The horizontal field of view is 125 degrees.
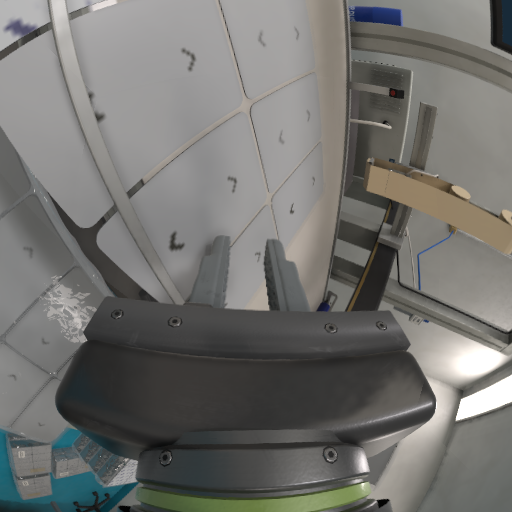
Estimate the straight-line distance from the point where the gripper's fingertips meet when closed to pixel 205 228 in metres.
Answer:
0.033

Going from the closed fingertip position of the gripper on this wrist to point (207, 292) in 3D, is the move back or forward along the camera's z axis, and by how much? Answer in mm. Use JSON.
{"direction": "back", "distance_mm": 62}

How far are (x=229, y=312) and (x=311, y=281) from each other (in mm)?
403

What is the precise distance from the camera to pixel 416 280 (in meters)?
1.380

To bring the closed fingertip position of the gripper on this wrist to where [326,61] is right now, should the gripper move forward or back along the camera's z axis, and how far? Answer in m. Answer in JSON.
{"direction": "forward", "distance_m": 0.033}

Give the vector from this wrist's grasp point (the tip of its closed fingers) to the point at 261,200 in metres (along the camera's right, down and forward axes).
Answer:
(0.011, -0.043, 0.032)

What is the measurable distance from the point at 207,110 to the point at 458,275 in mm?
1693

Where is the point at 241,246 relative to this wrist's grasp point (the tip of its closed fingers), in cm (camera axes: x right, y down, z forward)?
(-0.6, -0.4, 3.2)

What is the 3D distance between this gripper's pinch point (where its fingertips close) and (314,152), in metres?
0.163

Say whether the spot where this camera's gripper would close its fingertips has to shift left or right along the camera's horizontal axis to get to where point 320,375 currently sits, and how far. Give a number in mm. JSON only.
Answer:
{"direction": "right", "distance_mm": 23}

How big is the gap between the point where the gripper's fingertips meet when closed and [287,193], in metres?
0.097

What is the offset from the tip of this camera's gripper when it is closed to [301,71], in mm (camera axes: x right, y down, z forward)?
(48, -166, 3)

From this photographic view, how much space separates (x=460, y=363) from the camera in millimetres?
1495

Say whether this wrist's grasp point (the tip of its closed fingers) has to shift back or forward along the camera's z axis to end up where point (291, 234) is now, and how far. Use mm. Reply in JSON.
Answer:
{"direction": "forward", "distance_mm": 114}

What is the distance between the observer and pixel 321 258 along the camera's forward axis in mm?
460

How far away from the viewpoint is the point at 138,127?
0.086 meters

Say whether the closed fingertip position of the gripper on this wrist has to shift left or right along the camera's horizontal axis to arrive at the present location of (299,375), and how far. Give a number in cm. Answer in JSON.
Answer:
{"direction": "right", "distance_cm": 1.7}

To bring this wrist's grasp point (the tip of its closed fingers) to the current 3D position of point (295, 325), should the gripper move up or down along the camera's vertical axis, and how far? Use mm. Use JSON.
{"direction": "down", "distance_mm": 27}

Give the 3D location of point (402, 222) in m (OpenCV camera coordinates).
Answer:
(0.342, -0.078, 0.469)

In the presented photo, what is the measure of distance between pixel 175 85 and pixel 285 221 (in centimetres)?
18.2
